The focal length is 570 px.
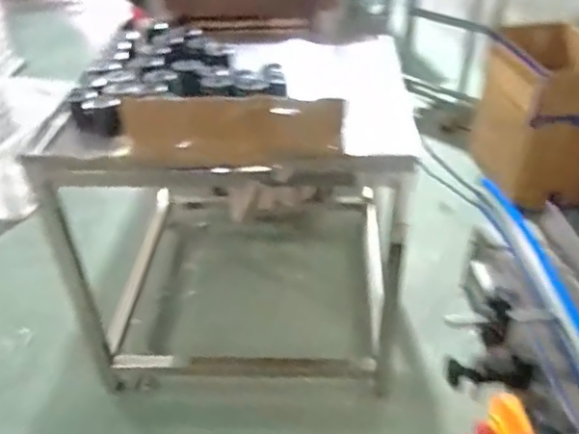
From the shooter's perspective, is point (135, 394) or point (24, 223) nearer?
point (135, 394)

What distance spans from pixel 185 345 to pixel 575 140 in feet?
5.030

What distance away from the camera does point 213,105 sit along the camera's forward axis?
3.574 feet

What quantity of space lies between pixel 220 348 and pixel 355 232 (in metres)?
0.589

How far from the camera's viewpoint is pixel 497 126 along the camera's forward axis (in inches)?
89.29

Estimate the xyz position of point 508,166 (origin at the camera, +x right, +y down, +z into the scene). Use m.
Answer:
(0.868, -0.199, 2.249)

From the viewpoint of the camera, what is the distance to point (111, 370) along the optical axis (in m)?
1.600

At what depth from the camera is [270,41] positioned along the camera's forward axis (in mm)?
1532

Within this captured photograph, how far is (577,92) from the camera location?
1938mm

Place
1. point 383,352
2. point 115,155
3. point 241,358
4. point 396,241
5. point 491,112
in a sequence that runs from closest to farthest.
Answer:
point 115,155 → point 396,241 → point 383,352 → point 241,358 → point 491,112

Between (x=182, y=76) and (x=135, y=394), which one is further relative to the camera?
(x=135, y=394)

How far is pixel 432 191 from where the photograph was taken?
2.058 metres

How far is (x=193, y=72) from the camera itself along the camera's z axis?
1366 mm

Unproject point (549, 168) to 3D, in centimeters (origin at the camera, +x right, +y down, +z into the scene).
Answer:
(96.9, -18.0, 210.7)

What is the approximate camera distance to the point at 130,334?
1.738 metres

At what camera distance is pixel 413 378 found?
151.4 centimetres

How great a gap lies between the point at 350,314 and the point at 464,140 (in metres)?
1.216

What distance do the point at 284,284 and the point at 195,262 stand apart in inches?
12.29

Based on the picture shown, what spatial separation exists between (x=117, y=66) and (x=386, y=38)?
2.382ft

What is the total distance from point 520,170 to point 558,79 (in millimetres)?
375

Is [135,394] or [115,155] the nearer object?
[115,155]

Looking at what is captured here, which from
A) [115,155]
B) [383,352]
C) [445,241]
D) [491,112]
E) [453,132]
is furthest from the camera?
[453,132]

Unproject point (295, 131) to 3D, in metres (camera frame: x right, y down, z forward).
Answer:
(0.011, -0.161, 1.073)
